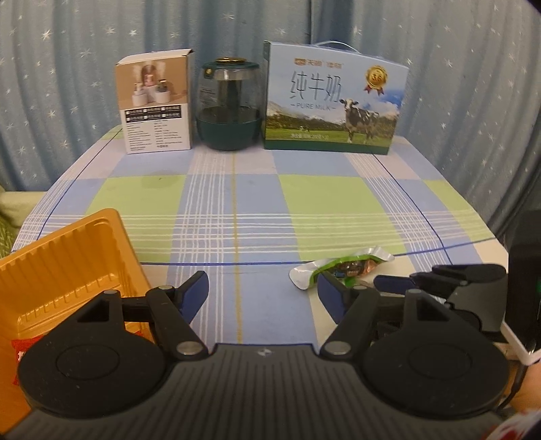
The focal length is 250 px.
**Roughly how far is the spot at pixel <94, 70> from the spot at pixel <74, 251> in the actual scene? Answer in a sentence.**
A string stretched from the spot at pixel <94, 70> to the spot at pixel <74, 251> would measure 59.4 cm.

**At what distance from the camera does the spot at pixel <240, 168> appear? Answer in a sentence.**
The camera sees the spot at pixel <240, 168> at a depth of 41.8 cm.

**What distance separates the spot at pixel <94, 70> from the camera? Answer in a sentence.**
Measured from the camera, the spot at pixel <94, 70> is 49.6 cm away.

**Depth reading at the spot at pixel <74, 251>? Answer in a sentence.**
From the viewpoint of this photo, the spot at pixel <74, 251> is 20.6 cm away.

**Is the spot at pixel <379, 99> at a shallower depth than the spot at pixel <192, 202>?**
no

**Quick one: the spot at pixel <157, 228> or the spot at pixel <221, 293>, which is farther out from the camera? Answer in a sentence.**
Comparing how far the spot at pixel <221, 293> and the spot at pixel <157, 228> are from the camera, the farther is the spot at pixel <157, 228>.

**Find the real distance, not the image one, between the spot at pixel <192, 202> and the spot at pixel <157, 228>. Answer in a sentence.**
Going straight from the spot at pixel <192, 202> to the spot at pixel <157, 228> covers 6.5 cm.

